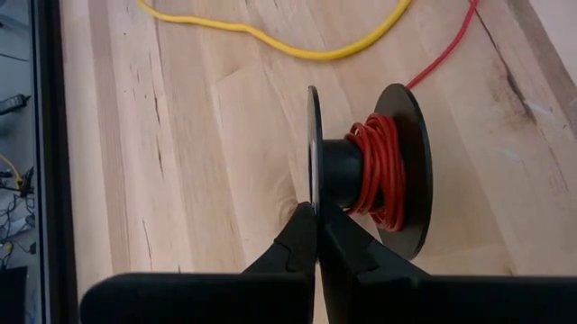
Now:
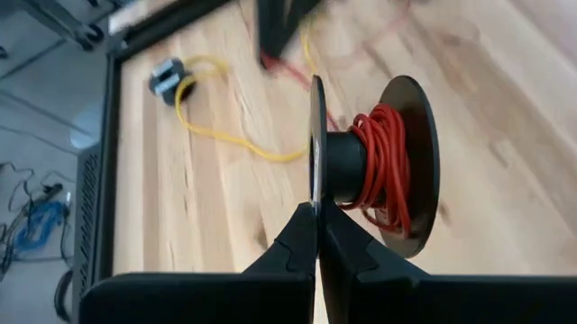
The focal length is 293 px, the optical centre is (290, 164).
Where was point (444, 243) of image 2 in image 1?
out of view
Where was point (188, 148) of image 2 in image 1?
[157, 53]
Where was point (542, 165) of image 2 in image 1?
out of view
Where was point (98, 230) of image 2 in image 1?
[44, 199]
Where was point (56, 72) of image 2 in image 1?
out of view
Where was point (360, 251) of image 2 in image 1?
on the gripper
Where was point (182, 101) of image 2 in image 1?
out of view
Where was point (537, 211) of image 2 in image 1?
out of view
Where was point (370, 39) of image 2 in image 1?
out of view
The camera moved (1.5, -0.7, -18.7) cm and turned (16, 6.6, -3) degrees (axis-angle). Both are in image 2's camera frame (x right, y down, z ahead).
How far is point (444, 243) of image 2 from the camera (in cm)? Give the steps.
Match in image 1: out of view, so can't triangulate
Estimated depth ≈ 26.7 cm
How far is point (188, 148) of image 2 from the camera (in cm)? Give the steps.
Match in image 1: (157, 53)
Lens distortion: small
With the camera's turn undone = (157, 53) rotated by (-16, -6.6, 3) degrees = (129, 129)
Parallax in x = 129 − 188 = -59 px
Pixels from centre = 129 − 290 = -161 px
Depth = (focal length × move right − pixels from centre × move ahead) ÷ parallax = (293 × 1.5 − (-161) × (-18.7)) ÷ (-59) = (439.5 − 3010.7) ÷ (-59) = -2571.2 ÷ (-59) = 43.6 cm
